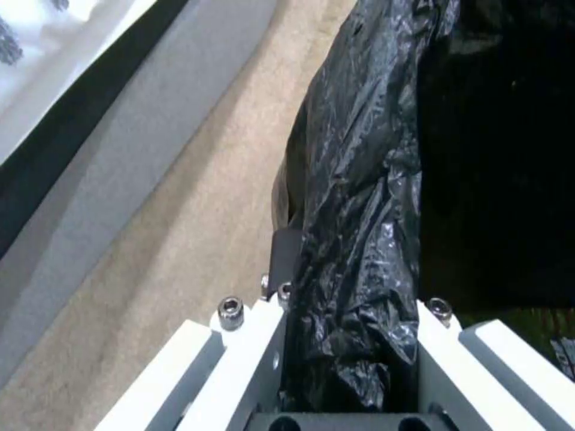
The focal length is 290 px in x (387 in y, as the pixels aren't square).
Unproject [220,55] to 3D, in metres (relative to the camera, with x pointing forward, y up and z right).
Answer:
(0.593, 0.247, -0.141)

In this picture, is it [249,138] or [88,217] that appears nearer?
[88,217]

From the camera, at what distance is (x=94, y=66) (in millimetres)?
326

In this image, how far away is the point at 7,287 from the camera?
376 mm

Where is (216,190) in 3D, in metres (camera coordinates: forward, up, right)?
(0.562, 0.039, -0.140)

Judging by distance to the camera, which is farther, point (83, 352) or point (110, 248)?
point (110, 248)

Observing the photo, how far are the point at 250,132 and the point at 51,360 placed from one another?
445 mm

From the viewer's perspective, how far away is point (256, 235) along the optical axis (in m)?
0.52

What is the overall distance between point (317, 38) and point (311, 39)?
0.02m

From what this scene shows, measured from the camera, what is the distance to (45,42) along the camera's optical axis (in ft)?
0.73

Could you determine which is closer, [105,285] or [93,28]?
[93,28]

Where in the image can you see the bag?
[359,239]

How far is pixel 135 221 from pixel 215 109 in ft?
0.81

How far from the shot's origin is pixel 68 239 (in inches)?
16.89

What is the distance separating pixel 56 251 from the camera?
418mm

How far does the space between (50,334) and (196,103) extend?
0.38 metres

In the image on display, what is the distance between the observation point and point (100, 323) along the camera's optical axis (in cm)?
46.2

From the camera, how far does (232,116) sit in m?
0.64
